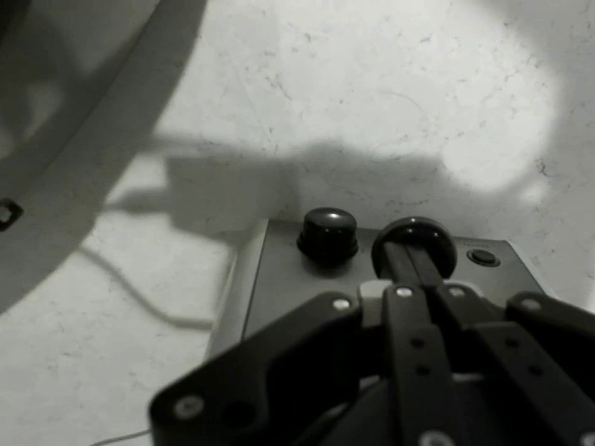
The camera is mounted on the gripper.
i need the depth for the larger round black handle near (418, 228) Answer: 0.168 metres
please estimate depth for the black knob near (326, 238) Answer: 0.206 metres
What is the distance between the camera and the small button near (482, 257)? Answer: 0.219 metres
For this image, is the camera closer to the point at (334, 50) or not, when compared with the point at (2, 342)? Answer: yes
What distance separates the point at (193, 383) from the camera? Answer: 0.092 metres
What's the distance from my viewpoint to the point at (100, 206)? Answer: 0.269 metres
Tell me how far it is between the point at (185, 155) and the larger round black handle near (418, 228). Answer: 0.141 metres
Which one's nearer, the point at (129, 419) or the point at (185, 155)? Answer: the point at (185, 155)
